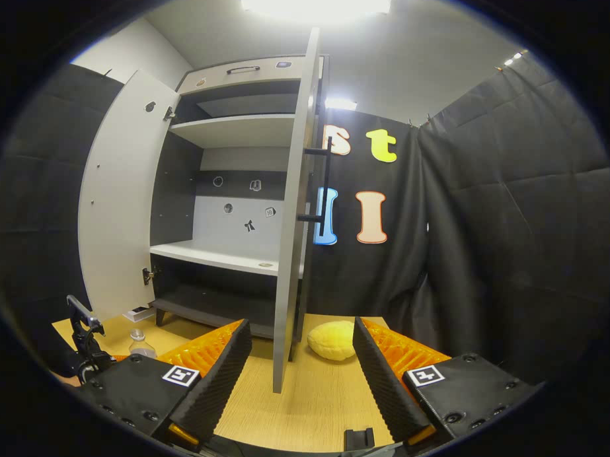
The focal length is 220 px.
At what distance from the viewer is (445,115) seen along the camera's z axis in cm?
78.9

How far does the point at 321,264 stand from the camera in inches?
41.03

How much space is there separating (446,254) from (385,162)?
642mm

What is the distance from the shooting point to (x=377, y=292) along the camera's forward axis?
1040 millimetres

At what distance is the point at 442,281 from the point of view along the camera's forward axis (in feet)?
2.721

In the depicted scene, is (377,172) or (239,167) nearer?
(239,167)

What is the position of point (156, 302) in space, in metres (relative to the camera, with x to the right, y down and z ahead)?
(-0.553, 0.310, 0.593)

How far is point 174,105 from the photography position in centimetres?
51.3

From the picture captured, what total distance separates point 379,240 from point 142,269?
3.487ft

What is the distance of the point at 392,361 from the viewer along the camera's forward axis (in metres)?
0.084

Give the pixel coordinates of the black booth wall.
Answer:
[507, 242]

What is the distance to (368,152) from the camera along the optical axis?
1058 millimetres

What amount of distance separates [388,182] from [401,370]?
1.114m

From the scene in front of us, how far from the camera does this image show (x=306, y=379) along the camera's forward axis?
483 millimetres

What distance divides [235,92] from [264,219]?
1.859 feet

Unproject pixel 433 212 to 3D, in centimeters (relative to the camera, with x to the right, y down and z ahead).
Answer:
(66.8, -9.9, 95.1)

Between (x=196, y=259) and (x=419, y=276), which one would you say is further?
(x=419, y=276)
